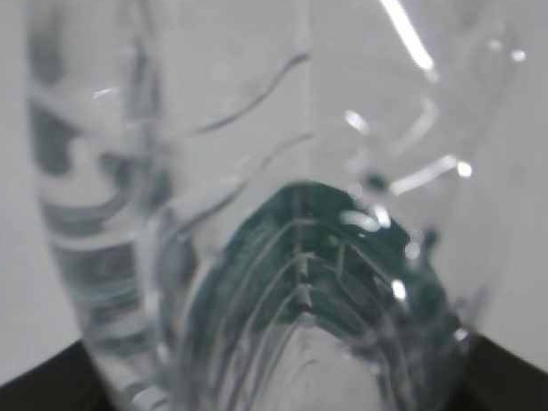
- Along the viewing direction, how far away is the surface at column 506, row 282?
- The range from the camera to the surface at column 506, row 282 is 0.287 m.
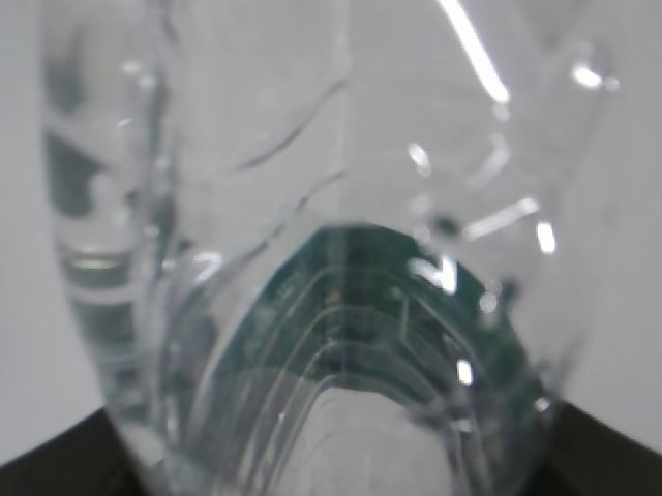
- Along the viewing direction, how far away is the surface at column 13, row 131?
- The range from the camera to the surface at column 13, row 131 is 0.265 m.
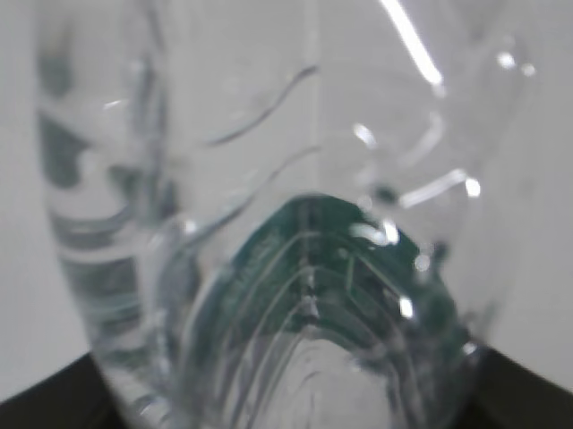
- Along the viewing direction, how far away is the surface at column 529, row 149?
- The range from the camera to the surface at column 529, row 149 is 0.287 m.
